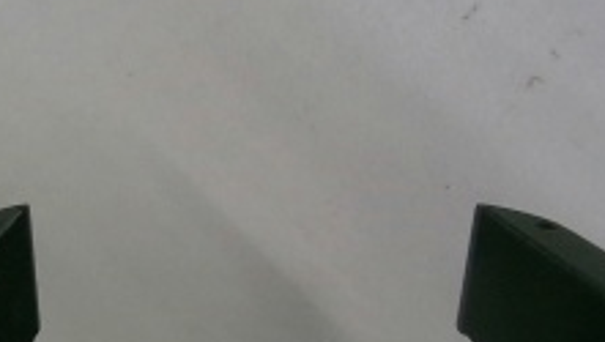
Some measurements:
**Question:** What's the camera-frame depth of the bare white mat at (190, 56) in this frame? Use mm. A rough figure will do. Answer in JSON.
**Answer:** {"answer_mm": 187}

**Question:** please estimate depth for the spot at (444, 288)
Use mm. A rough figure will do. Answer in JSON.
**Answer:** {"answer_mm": 177}

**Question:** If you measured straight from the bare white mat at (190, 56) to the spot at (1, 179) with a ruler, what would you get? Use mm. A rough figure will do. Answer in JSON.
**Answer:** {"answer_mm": 72}

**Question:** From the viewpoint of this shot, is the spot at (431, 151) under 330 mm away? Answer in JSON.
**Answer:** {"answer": true}

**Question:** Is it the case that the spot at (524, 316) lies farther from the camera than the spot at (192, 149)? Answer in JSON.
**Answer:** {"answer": false}

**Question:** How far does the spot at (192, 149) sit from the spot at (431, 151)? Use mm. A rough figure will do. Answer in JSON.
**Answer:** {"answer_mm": 70}

